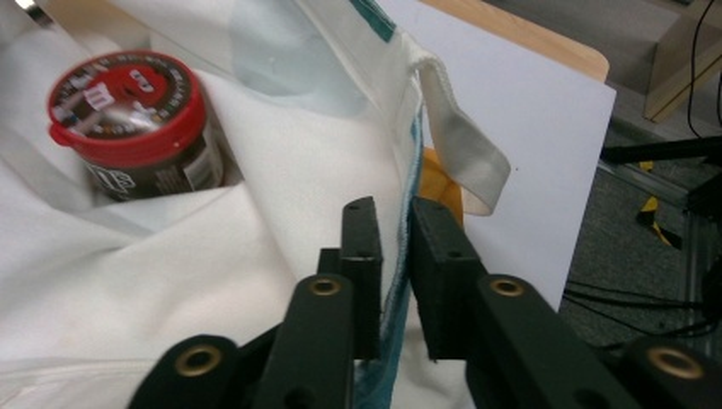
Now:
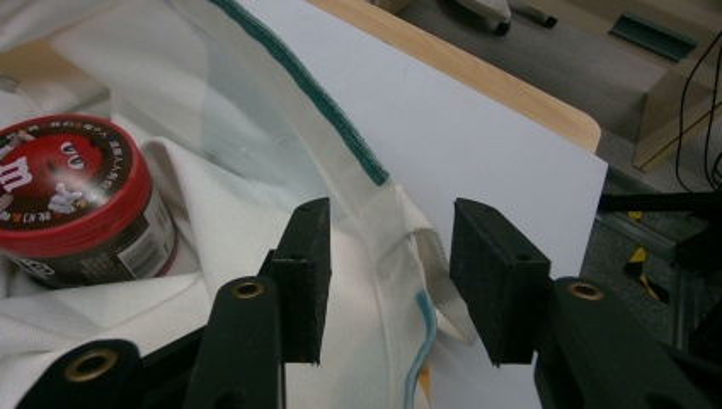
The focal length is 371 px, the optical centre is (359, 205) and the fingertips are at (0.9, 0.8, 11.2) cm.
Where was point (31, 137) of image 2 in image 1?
[104, 68]
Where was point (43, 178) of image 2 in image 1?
[122, 98]
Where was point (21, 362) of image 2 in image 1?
[103, 257]
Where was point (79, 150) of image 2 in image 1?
[146, 77]
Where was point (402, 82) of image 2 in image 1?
[414, 26]
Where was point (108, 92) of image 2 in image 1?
[145, 29]
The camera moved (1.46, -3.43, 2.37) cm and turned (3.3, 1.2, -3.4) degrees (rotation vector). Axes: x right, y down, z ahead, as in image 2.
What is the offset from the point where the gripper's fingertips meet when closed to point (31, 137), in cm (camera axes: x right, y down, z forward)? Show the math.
In image 1: (104, 68)
Lens distortion: small
Corrected for the turn = (104, 68) rotated by (-3.3, -1.2, 3.4) degrees = (106, 75)
Disparity in x = 106 - 31 = 75 px
Pixels from centre = 106 - 359 = -253 px
Depth = (focal length * move right - pixels from centre * move ahead) / disparity = (371 * 1.46 - (-253) * 2.37) / 75 = (541.66 - (-599.61)) / 75 = 1141.27 / 75 = 15.2 cm
Right of the camera: about -13.6 cm
Down from the camera: about -2.8 cm
From the fingertips = (right, down, depth) - fingertips = (-13.6, -2.8, 15.2) - (0.9, 0.8, 11.2) = (-14.5, -3.6, 4.0) cm
If I closed now, would that point be between the fingertips? no
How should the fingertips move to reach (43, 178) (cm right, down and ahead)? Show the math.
In image 1: (122, 98)
Lens distortion: small
Corrected for the turn = (122, 98) rotated by (-3.3, -1.2, 3.4) degrees = (121, 106)
Disparity in x = 121 - 43 = 78 px
Pixels from centre = 121 - 359 = -238 px
Depth = (focal length * move right - pixels from centre * move ahead) / disparity = (371 * 1.46 - (-238) * 2.37) / 78 = (541.66 - (-564.06)) / 78 = 1105.72 / 78 = 14.2 cm
Right of the camera: about -12.3 cm
Down from the camera: about -1.1 cm
From the fingertips = (right, down, depth) - fingertips = (-12.3, -1.1, 14.2) - (0.9, 0.8, 11.2) = (-13.2, -1.9, 3.0) cm
If I closed now, would that point be between the fingertips? no
